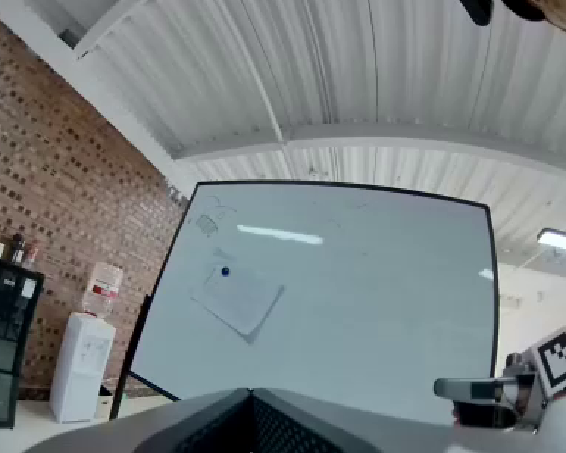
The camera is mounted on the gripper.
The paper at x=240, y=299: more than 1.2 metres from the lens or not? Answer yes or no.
no

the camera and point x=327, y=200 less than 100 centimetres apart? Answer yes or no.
yes

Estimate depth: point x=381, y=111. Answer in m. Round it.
That's 1.53 metres.

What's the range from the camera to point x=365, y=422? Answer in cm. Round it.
That's 6 centimetres.

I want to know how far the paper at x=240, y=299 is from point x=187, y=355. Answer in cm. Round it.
Approximately 27 centimetres.

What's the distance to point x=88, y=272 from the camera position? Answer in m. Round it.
Approximately 1.40 metres.

